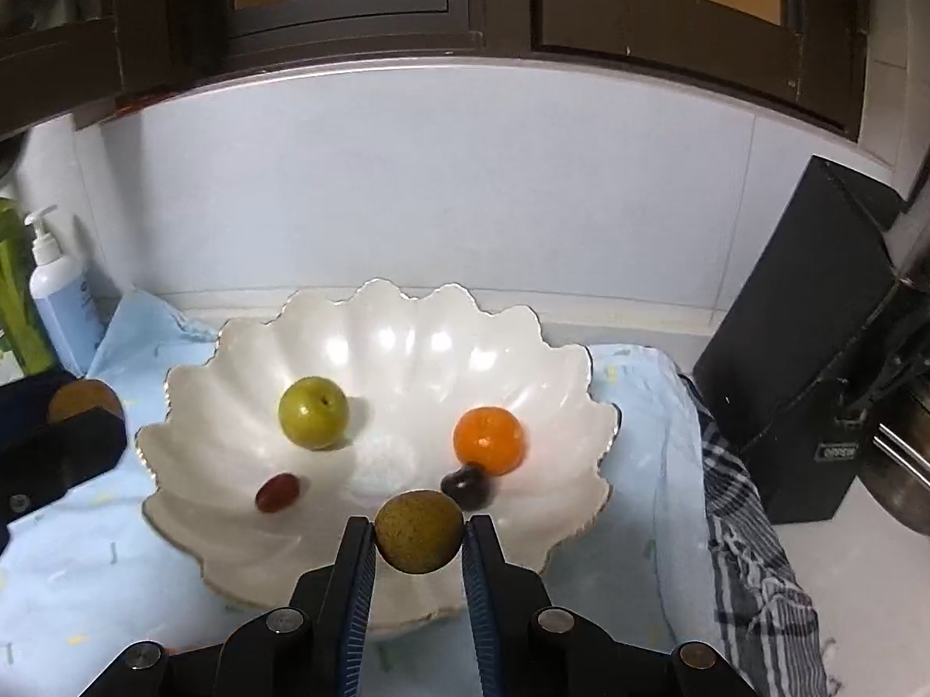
Would the small speckled fruit at <418, 526> fit inside a box that only just holds the orange at <487, 435>? Yes
Cutting a taut straight cable from the camera to each object, which object, the green fruit at <314, 410> or the small speckled fruit at <418, 526>, gets the longer cable? The green fruit
With the green fruit at <314, 410> in the right hand and the small speckled fruit at <418, 526> in the left, each pinched across its width, which hand has the larger gap between its fingers, left arm or right arm? Right arm
Would it be correct to say the small speckled fruit at <418, 526> sits farther from the lens than the orange at <487, 435>? No
Rotate the picture so its right edge becomes the top. Is the orange at <487, 435> now above or below the green fruit at <314, 410>? Above
